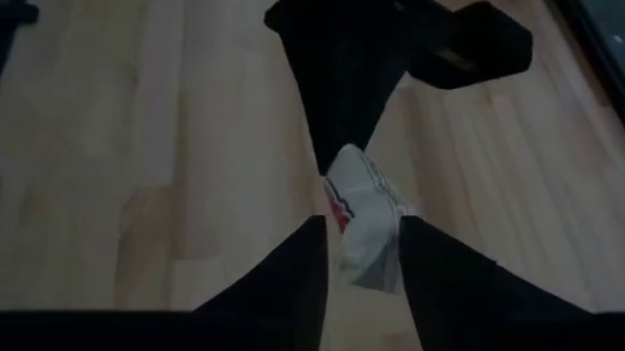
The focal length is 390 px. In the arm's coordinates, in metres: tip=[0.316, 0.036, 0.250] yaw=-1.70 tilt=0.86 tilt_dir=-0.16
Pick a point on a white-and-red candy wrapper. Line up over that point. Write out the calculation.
White-and-red candy wrapper: pixel (368, 206)
Spot straight below the gripper: (362, 245)
Error right in the image ≈ 0.002 m
Error up in the image ≈ 0.012 m
Image right, in the arm's axes = (cos(yaw), sin(yaw)) = (cos(-1.70), sin(-1.70)) = (-0.129, -0.992)
Image up, in the arm's axes = (-sin(yaw), cos(yaw)) = (0.992, -0.129)
Move = error right · image right + error up · image up = 0.002 · (-0.129, -0.992) + 0.012 · (0.992, -0.129) = (0.012, -0.004) m
Goal = tip + move = (0.316, 0.036) + (0.012, -0.004) = (0.328, 0.032) m
Length of the move = √(0.012² + (-0.004)²) = 0.013 m
Lined up already (within 0.02 m)? 0.013 < 0.02, so yes
